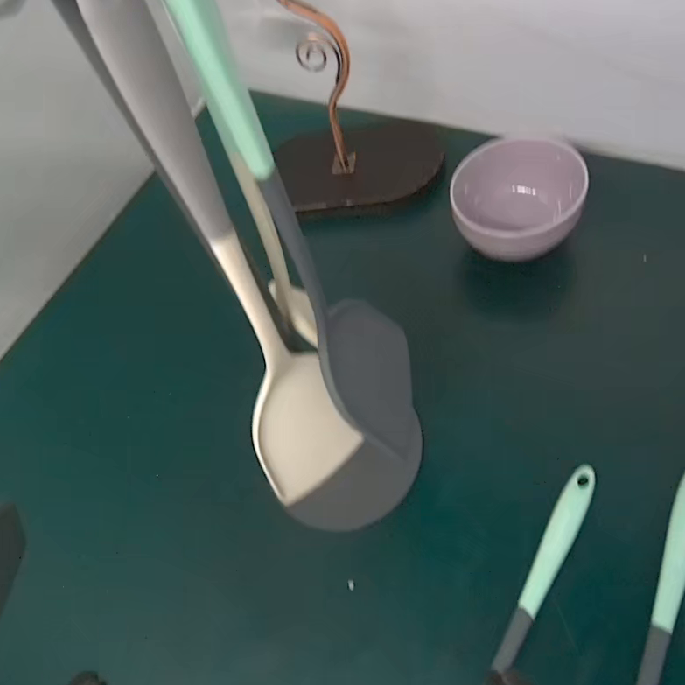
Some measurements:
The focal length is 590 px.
Prompt: Range to the purple bowl? Report lengths in inches. Answer in JSON.
Response: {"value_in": 22.4}

Prompt: Grasp planning: width of the purple bowl? Report lengths in inches. Answer in JSON.
Response: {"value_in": 4.7}

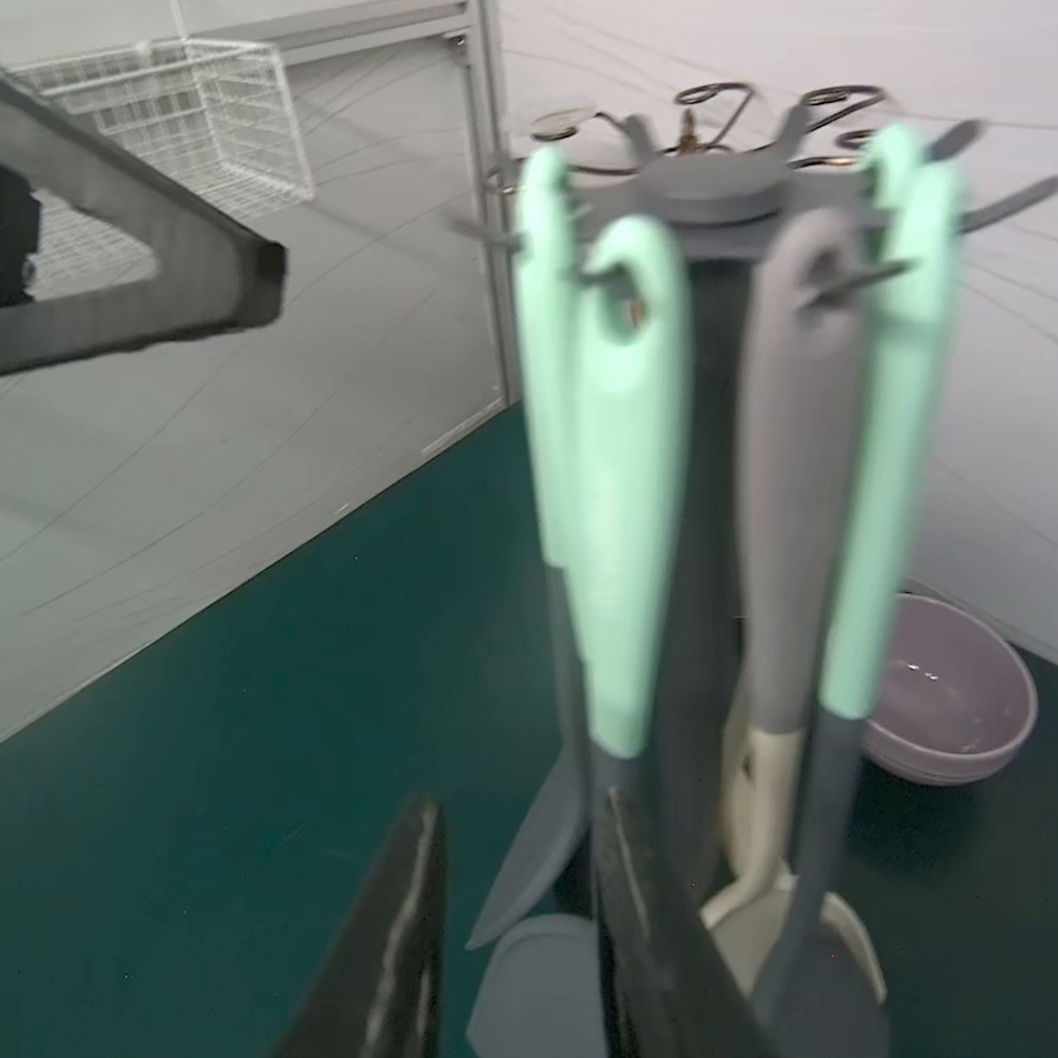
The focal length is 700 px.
Prompt: Range to the grey bowl? Report lengths in inches. Answer in JSON.
Response: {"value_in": 18.5}

Prompt: Grasp planning: width of the grey handle? Report lengths in inches. Answer in JSON.
Response: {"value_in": 0.8}

